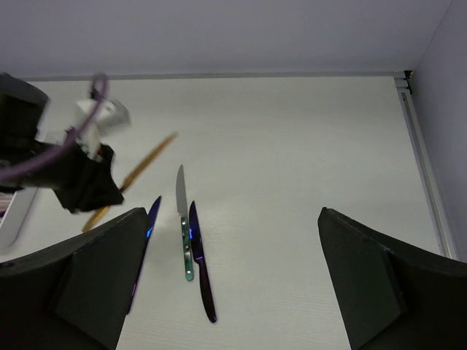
Which side of the gripper, from the camera's view, would an incorrect description put the teal-handled silver knife located at <180, 192> on, right or left? Answer in JSON.
=> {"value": "right"}
Would you agree or disagree with calling it a mistake to say the dark blue knife located at <195, 232> is left of the gripper from the camera's view? Answer in JSON.
=> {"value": "disagree"}
